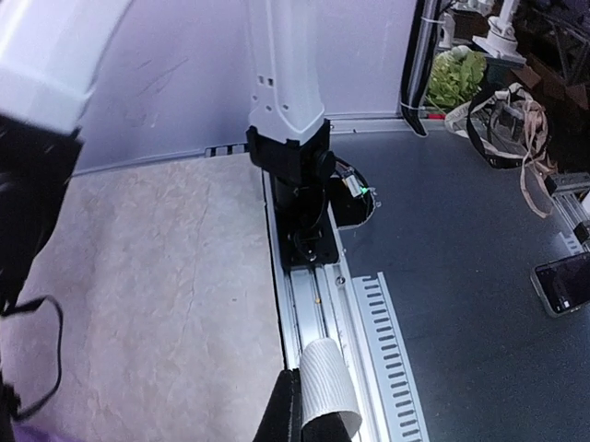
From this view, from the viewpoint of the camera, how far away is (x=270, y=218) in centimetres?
44.0

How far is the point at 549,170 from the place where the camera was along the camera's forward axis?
0.488m

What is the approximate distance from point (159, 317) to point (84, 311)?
0.359 ft

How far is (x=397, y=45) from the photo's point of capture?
48.8 cm

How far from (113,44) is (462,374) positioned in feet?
2.165

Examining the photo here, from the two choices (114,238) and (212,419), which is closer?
(212,419)

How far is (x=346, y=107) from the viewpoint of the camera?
1.902ft

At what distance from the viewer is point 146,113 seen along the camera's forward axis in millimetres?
520

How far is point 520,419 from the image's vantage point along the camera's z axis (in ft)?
0.839

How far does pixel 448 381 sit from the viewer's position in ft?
0.967

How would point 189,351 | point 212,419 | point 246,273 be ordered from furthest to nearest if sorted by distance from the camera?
1. point 246,273
2. point 189,351
3. point 212,419

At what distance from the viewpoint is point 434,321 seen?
13.40 inches

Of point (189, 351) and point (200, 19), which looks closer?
point (189, 351)

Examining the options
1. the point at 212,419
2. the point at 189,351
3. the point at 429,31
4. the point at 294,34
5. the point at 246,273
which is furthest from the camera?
the point at 429,31

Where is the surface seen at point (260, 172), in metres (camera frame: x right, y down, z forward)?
(-0.054, -0.075, 0.495)

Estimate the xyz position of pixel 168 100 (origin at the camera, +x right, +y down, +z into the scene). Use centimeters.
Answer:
(-22.2, -21.0, 51.1)

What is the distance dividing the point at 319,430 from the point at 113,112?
605mm

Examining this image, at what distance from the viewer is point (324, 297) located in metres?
0.364

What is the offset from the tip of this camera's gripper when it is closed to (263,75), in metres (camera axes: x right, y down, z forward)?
(-0.028, -0.174, 0.159)

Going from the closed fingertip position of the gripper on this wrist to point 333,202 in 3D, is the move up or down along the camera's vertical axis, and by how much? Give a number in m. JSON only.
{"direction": "up", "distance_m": 0.078}

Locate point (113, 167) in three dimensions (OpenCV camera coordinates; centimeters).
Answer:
(-34.0, -10.2, 53.9)

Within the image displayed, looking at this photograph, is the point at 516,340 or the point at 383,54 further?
the point at 383,54

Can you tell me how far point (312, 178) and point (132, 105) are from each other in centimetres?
38.2

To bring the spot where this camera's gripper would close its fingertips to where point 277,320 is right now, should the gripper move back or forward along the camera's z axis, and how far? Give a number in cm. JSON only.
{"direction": "forward", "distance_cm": 25.4}

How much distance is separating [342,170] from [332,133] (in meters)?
0.109

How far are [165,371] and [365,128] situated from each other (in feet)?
1.632

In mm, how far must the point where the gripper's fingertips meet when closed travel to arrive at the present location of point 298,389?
12
